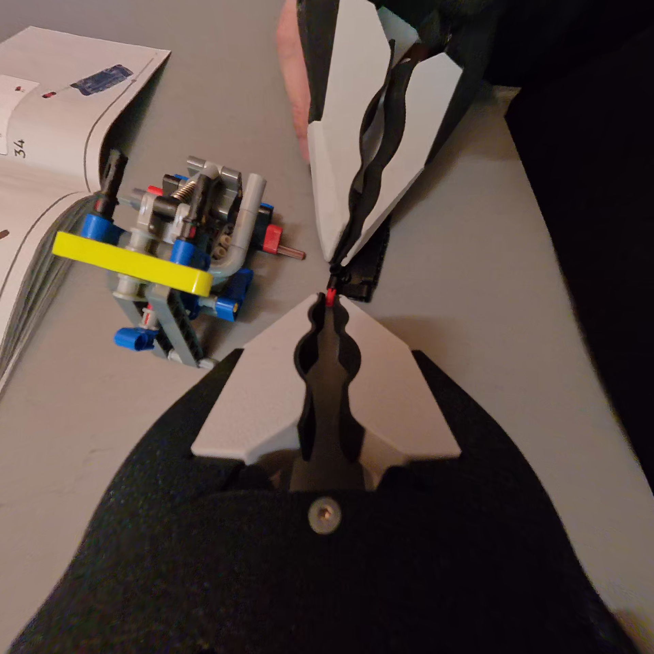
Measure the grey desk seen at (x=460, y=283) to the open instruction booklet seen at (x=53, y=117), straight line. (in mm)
260 millimetres

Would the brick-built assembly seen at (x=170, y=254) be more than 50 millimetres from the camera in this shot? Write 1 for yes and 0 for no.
1

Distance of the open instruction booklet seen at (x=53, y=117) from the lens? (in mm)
162 millimetres

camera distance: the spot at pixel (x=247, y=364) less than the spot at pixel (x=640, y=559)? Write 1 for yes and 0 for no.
1

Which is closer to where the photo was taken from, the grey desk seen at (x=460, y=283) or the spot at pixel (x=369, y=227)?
the spot at pixel (x=369, y=227)

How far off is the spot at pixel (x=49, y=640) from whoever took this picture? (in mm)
40 millimetres

